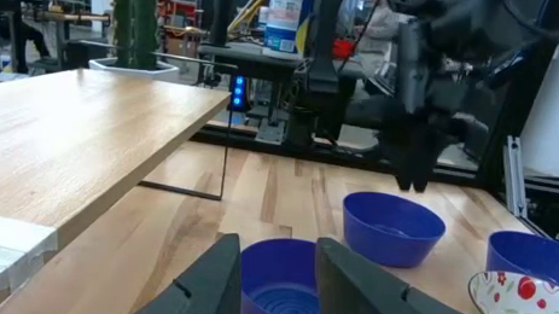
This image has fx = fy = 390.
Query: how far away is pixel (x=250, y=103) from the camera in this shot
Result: Around 39in
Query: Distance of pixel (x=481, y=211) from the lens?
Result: Around 26in
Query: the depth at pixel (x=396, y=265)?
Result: Around 17in
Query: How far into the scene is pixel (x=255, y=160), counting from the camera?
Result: Around 28in
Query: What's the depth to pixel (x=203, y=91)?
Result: Around 19in
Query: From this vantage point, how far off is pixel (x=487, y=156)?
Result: Around 31in
